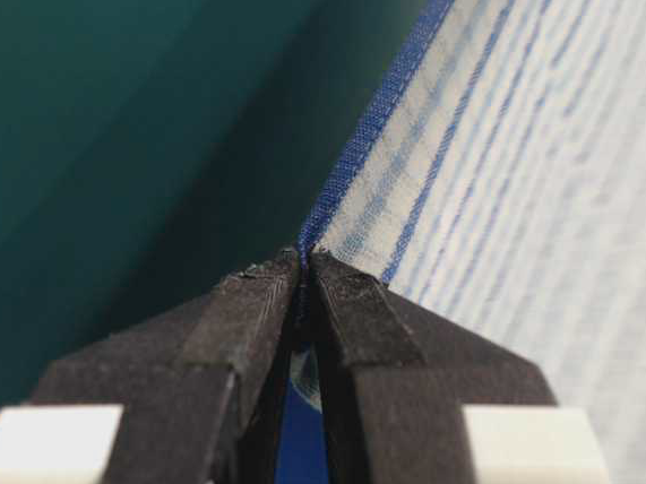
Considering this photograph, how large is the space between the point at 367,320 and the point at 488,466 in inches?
1.54

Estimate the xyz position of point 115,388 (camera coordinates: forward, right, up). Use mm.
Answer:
(80, -23, -17)

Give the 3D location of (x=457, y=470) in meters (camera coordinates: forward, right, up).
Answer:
(0.070, 0.013, -0.022)

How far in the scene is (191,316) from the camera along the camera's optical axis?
10.6 cm

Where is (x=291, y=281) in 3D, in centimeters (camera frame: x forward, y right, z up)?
(14.1, -0.6, -0.8)

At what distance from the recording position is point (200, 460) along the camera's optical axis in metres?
0.070

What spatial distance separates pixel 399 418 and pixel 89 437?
0.032 meters

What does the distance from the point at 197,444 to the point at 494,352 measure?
0.131ft

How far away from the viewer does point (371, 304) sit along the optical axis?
117 mm

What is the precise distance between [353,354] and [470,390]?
0.70 inches

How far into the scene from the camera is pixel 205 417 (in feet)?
0.247

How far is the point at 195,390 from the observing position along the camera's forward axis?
0.261 ft

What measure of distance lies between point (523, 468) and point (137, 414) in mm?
40

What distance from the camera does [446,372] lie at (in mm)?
85

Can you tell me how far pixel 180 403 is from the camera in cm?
7.7

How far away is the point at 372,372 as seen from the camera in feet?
0.275

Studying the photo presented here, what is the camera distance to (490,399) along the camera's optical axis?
0.080 meters
